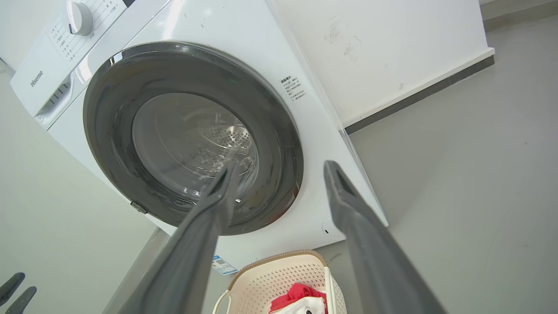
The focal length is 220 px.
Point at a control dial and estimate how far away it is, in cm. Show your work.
Position in the image: (76, 13)
Edge pixels: (61, 15), (93, 21)
Span in the image = √((93 − 61)² + (21 − 15)²) = 33 px
Actual span ≈ 5.8 cm
Distance from the camera = focal length × actual span / span in the image = 220 × 5.8 / 33 = 38.7 cm
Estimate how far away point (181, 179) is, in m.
0.606
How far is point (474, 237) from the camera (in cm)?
49.0
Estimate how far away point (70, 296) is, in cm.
92.9
